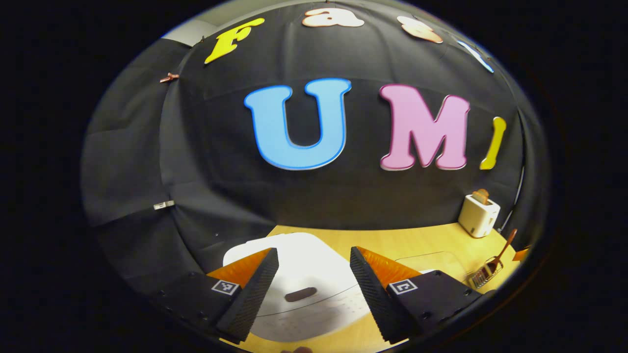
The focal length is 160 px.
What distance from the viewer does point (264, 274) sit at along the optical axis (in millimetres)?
97

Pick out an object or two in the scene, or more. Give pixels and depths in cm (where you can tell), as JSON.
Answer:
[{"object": "rice cooker", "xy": [294, 274]}, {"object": "bench", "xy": [417, 242], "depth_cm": 48.3}]

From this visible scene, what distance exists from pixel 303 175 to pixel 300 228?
0.288 metres

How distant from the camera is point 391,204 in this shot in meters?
0.520

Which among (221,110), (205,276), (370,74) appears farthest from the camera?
(221,110)

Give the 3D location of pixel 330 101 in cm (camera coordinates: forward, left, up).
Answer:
(39.7, -4.7, 26.0)

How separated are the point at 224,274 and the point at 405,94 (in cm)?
54.7

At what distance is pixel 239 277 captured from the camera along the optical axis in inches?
3.20

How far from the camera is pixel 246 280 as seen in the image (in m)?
0.079

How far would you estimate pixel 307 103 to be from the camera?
412 millimetres

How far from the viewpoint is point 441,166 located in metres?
0.401

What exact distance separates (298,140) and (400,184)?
14.66 inches

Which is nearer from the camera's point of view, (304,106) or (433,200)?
(304,106)

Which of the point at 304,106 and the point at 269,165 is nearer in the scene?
the point at 304,106

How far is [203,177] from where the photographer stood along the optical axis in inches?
22.79

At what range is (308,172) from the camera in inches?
20.13

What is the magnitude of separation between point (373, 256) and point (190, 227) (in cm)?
77.2

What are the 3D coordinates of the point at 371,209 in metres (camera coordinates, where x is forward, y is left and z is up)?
(0.548, -0.212, -0.118)
